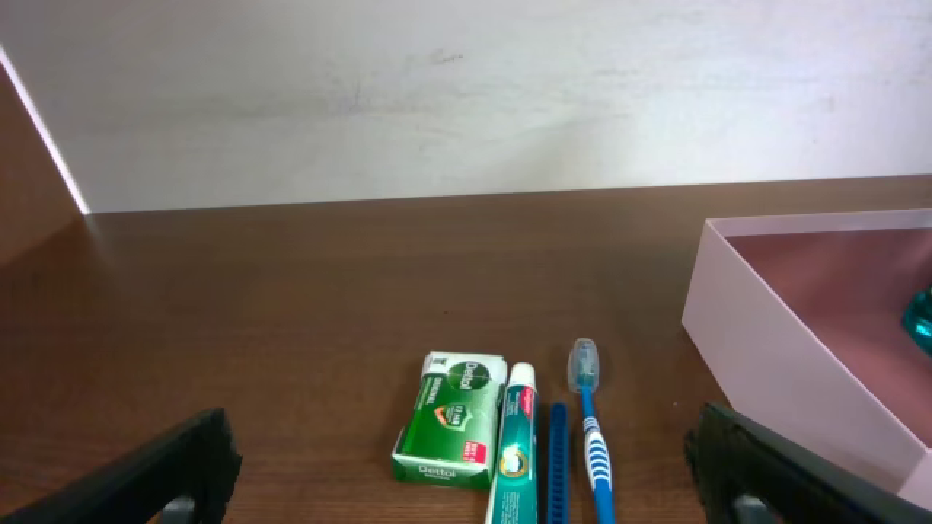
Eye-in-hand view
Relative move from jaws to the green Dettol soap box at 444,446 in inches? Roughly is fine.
left 0 inches, down 5 inches, forward 5 inches
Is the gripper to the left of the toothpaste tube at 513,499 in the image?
yes
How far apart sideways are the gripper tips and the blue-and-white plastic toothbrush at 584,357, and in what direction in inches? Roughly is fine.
right 3 inches
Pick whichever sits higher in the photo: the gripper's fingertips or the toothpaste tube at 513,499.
the gripper's fingertips
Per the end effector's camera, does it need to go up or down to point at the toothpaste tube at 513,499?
down
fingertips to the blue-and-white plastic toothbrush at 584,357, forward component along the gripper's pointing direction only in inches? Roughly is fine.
8 inches
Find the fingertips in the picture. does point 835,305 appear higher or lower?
higher
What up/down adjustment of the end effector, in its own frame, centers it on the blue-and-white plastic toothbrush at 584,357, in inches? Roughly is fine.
down 5 inches
